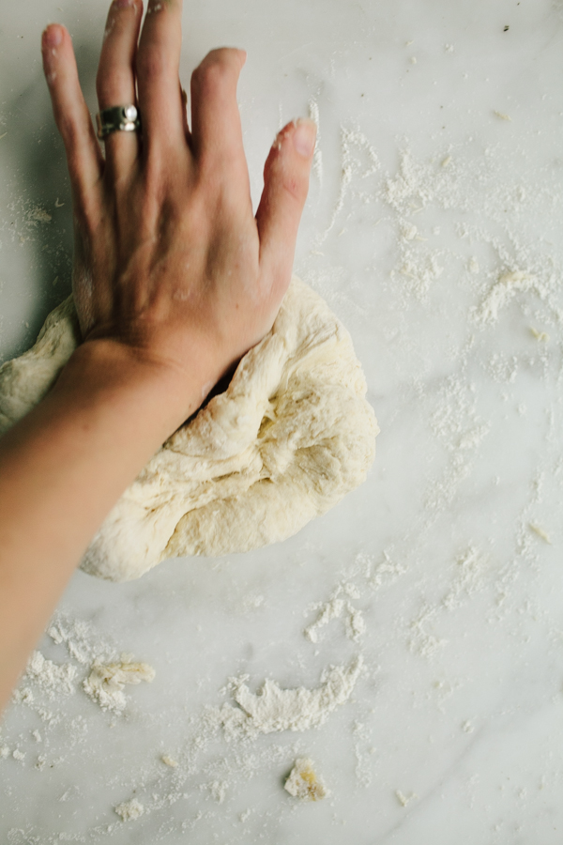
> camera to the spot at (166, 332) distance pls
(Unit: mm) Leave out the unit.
237
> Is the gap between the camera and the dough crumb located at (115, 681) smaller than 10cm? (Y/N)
N
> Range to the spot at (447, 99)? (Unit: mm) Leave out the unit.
285
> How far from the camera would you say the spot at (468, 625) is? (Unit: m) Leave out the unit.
0.302
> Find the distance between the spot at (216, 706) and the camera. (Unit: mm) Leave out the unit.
297
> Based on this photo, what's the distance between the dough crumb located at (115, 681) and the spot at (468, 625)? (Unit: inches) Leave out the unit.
6.0
